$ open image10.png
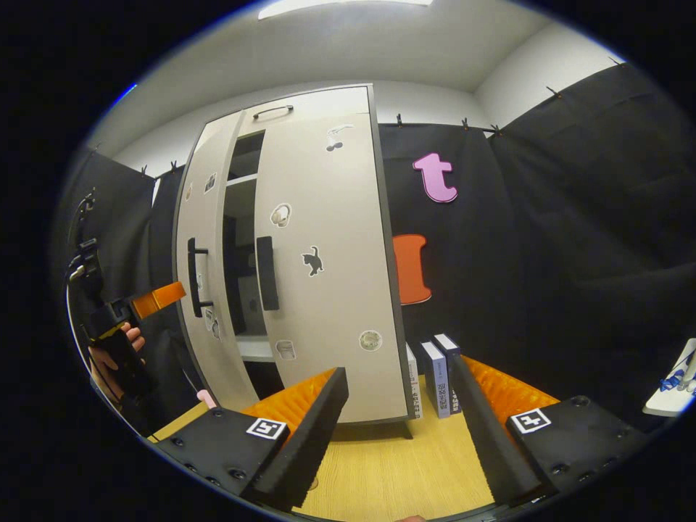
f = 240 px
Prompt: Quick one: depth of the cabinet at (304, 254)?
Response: Estimated at 41.8 centimetres.

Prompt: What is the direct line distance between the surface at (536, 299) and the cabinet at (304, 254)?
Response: That's roughly 103.1 centimetres.

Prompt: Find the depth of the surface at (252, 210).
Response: I'd estimate 70.7 centimetres.

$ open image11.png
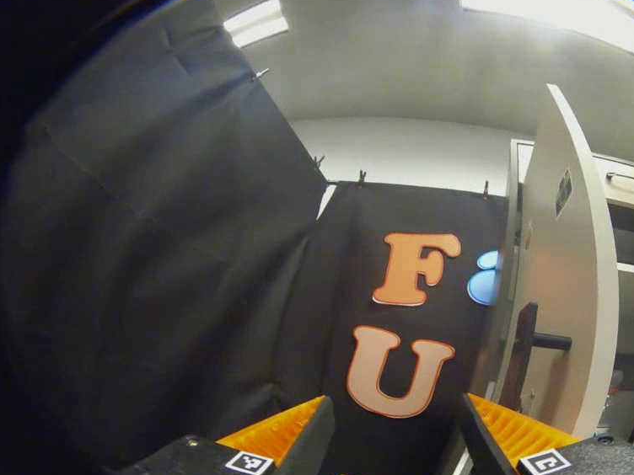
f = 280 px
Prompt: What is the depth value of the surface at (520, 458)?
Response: Close to 4.0 centimetres.

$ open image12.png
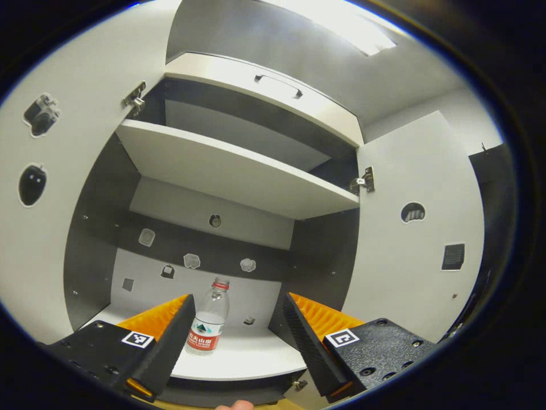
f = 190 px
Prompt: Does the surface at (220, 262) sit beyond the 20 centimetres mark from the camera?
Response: Yes.

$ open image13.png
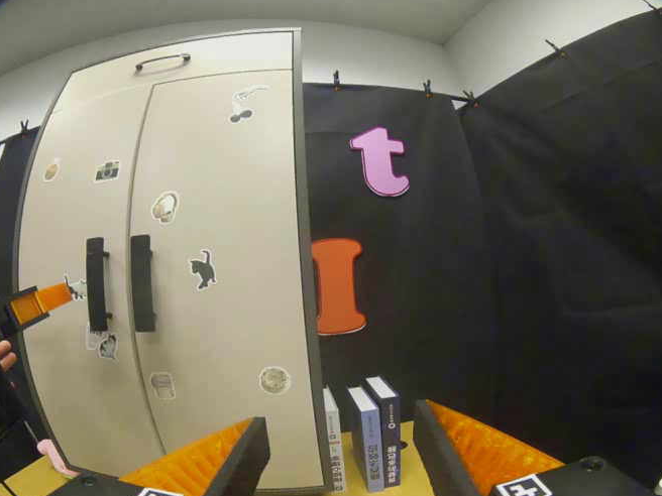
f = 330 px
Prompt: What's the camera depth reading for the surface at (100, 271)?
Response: Its depth is about 35.7 centimetres.

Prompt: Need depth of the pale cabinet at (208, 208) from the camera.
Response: The camera is 41.5 centimetres from the pale cabinet at (208, 208).

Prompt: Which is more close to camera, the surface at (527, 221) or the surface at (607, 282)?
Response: The closer one is the surface at (607, 282).

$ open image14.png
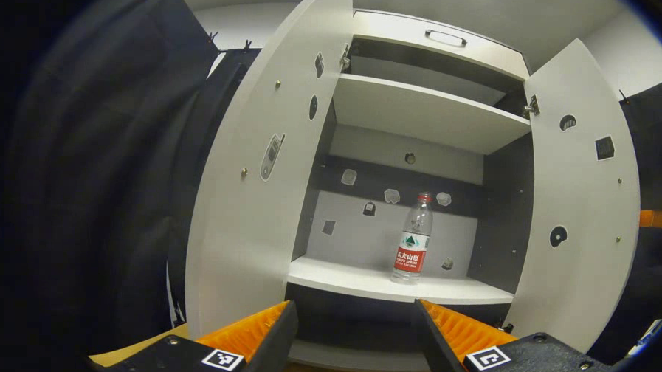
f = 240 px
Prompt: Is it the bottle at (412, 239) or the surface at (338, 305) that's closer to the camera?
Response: That's the bottle at (412, 239).

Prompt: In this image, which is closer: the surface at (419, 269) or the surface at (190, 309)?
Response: That's the surface at (190, 309).

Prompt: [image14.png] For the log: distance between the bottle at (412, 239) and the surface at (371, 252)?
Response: Just about 18.6 centimetres.

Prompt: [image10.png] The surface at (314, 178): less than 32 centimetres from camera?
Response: No.

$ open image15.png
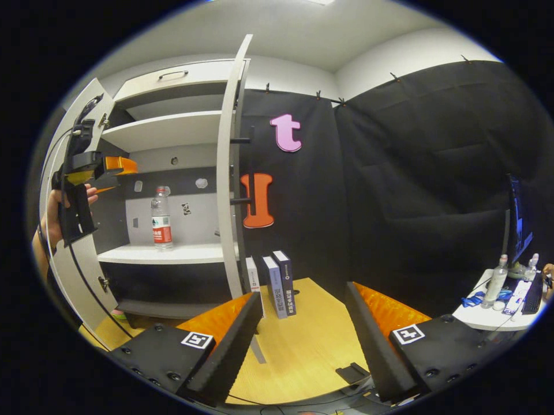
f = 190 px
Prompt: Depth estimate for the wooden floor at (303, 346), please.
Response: 42.3 centimetres.

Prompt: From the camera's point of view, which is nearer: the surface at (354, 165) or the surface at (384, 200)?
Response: Looks like the surface at (384, 200).

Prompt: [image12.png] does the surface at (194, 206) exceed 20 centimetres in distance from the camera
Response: Yes.

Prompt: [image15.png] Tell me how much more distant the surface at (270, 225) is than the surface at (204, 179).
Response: Approximately 27.5 centimetres.

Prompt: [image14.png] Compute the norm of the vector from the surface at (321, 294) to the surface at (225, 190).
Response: About 50.6 centimetres.

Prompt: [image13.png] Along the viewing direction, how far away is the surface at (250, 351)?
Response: Approximately 39.4 centimetres.

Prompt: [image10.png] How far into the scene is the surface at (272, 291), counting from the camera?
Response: 39.2 centimetres or so.

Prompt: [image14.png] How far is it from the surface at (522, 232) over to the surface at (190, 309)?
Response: About 54.5 centimetres.

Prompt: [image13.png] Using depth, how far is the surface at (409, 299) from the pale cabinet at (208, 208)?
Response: Estimated: 72.7 centimetres.

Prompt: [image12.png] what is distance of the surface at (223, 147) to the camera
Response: Its depth is about 24.7 centimetres.

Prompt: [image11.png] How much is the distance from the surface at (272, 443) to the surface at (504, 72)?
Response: About 204.6 centimetres apart.

